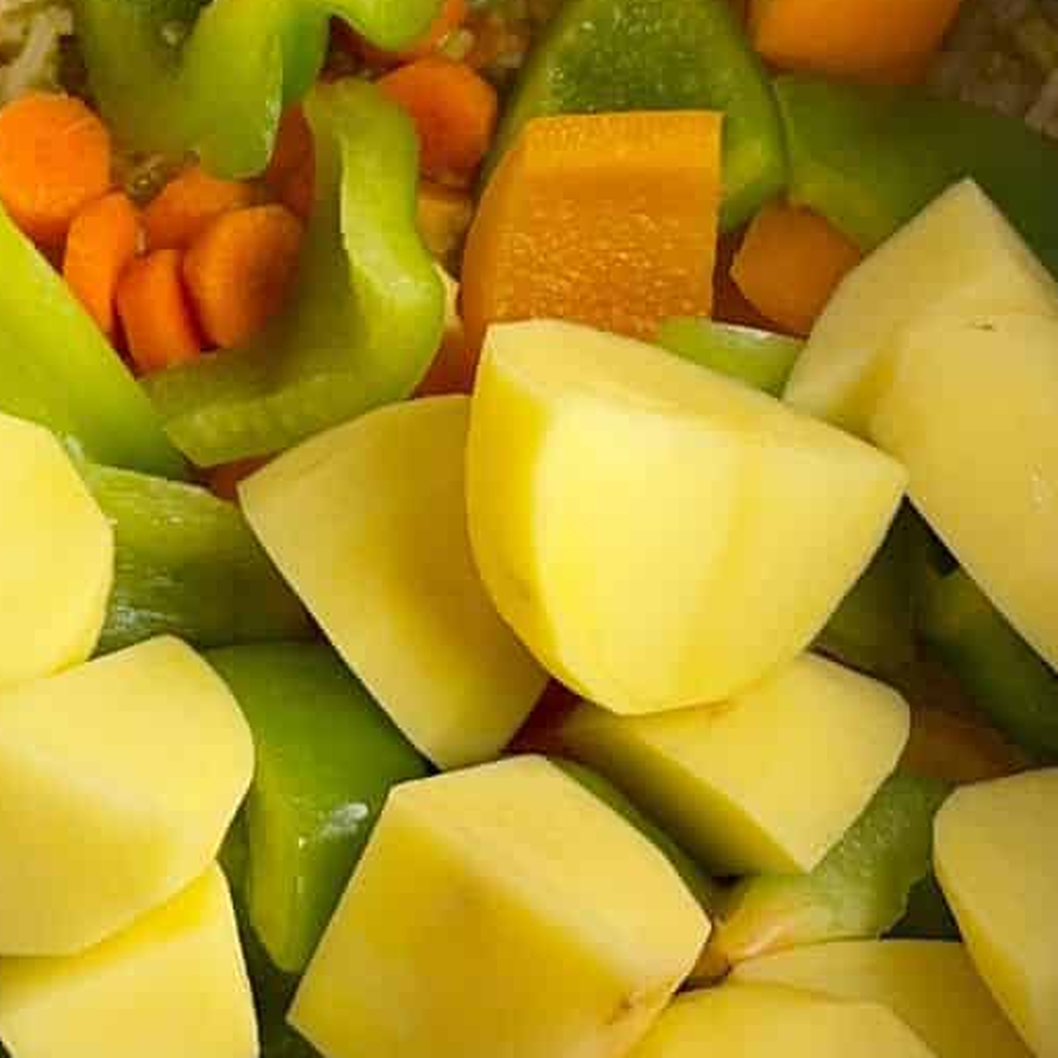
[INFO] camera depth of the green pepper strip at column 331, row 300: 0.531m.
